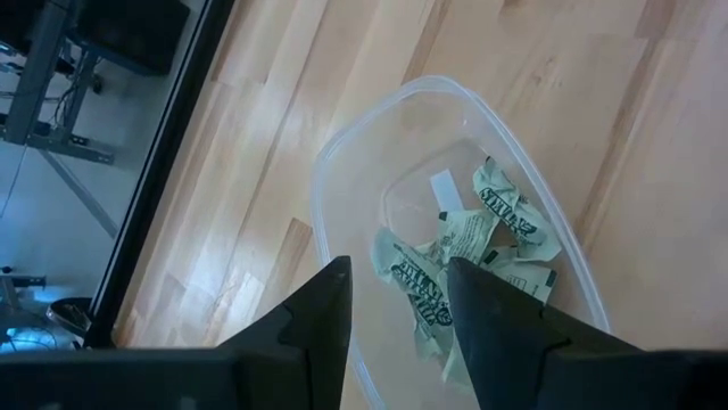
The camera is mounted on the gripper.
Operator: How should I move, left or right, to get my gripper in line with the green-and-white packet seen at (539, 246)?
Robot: right
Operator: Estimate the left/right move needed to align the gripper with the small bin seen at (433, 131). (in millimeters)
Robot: 26 mm to the right
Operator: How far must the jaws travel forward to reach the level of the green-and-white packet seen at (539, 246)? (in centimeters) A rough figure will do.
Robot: 4 cm
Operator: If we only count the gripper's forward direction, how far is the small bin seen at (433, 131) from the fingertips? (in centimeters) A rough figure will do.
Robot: 11 cm
